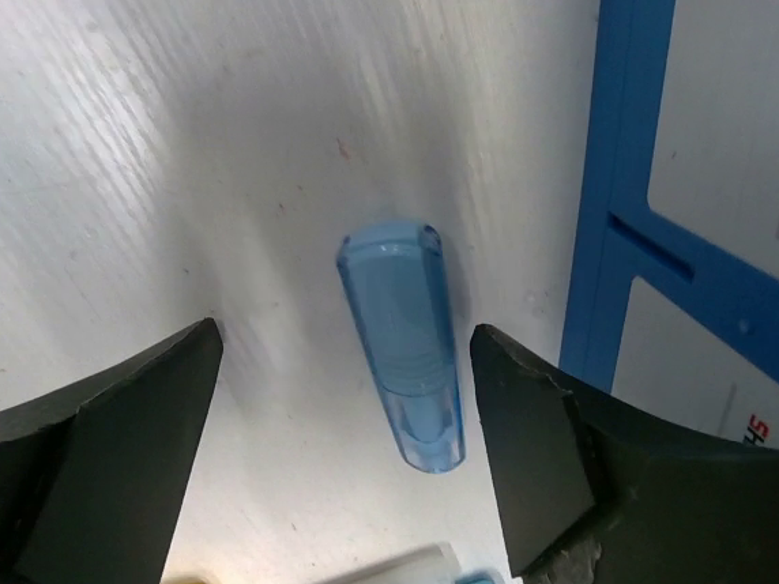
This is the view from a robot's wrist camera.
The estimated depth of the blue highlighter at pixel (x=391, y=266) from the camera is 135 mm.
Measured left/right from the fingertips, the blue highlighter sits 13 mm right.
